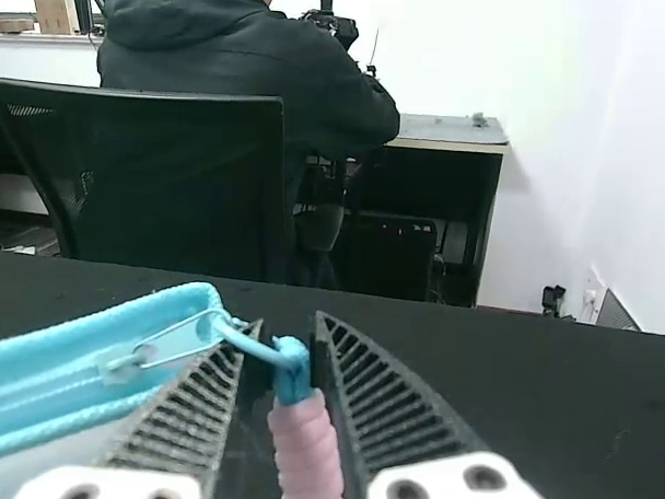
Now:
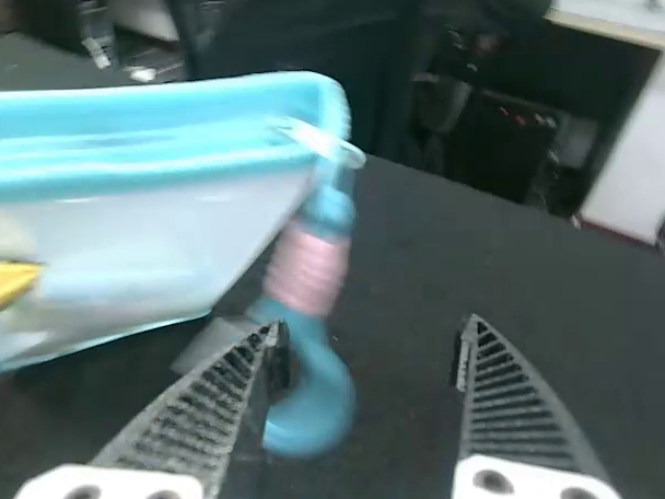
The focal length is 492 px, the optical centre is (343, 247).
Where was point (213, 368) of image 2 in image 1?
on the gripper
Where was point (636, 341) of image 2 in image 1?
[534, 402]
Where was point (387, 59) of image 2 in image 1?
[259, 197]
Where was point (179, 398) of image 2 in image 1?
on the gripper
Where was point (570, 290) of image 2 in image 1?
[463, 367]
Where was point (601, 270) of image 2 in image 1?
[486, 343]
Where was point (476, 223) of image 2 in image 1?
[364, 324]
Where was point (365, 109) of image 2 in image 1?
[248, 246]
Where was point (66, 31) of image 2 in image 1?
out of view
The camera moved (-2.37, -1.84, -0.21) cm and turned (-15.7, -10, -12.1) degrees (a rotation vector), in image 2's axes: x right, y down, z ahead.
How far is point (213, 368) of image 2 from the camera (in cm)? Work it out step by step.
Match in image 1: it moves with the camera, so can't triangulate
Depth ≈ 11.1 cm
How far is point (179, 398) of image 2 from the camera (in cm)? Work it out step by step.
Match in image 1: it moves with the camera, so can't triangulate
Depth ≈ 10.2 cm
